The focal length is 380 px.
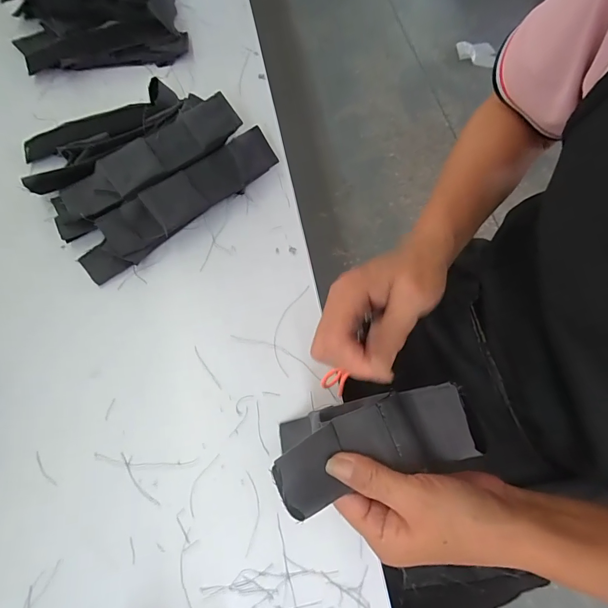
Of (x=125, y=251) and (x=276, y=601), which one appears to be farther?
(x=125, y=251)

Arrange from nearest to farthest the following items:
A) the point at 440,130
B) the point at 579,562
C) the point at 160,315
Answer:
the point at 579,562
the point at 160,315
the point at 440,130

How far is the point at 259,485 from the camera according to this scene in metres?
0.328

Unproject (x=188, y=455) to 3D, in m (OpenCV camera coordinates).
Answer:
(-0.103, 0.134, 0.334)

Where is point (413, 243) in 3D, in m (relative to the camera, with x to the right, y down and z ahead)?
(0.075, -0.041, 0.258)

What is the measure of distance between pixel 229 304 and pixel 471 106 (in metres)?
1.627

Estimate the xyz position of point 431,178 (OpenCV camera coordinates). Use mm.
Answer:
(478, -471, 1416)

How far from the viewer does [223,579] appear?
0.301 metres

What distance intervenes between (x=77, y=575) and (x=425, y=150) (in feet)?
5.131

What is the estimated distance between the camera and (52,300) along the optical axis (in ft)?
1.279

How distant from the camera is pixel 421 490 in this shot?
0.207 m

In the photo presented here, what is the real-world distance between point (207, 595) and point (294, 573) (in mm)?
70

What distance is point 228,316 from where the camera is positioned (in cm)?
38.6

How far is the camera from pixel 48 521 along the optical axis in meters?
0.311

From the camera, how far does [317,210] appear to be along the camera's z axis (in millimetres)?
1374

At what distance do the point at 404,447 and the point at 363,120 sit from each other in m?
1.481

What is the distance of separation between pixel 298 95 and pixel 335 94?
23.1 centimetres

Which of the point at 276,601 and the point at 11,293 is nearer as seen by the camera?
the point at 276,601

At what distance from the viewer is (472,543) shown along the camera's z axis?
0.657 feet

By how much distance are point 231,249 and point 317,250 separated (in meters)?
0.854

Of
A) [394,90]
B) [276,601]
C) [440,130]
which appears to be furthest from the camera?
[394,90]

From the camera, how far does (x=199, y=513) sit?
318 mm

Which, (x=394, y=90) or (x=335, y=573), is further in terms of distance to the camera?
(x=394, y=90)
